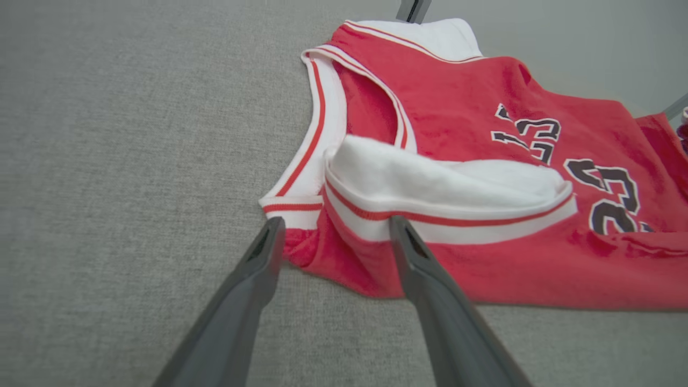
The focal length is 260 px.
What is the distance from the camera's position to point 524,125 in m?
0.220

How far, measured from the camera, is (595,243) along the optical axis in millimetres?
168

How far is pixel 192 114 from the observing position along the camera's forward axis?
149 mm

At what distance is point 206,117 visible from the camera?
15.1cm

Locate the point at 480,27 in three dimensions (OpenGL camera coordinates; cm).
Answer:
(34.2, 45.6, -65.9)

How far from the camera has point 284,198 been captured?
132 millimetres

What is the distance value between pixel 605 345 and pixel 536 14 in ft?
2.664

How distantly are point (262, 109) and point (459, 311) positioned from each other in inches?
6.12

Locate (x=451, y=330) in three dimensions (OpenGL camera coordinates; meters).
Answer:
(0.025, -0.030, -0.063)

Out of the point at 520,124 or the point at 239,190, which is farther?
the point at 520,124

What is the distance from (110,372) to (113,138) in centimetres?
10.8

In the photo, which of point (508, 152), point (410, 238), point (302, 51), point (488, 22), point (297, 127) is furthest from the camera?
point (488, 22)

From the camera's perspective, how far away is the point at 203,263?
4.44 inches

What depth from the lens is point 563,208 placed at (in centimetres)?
14.0

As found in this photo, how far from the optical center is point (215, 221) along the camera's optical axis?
0.123 meters

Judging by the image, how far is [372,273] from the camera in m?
0.120

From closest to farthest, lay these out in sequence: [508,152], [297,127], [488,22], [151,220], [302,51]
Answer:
[151,220] → [297,127] → [508,152] → [302,51] → [488,22]

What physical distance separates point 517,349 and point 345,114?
16.9 centimetres

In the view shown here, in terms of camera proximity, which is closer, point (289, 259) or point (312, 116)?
point (289, 259)

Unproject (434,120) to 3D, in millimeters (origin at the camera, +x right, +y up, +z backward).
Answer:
(64, 62, -193)

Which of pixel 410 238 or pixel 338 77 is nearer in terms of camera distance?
pixel 410 238

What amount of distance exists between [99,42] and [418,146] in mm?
223

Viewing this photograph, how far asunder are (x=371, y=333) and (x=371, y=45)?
0.231 m
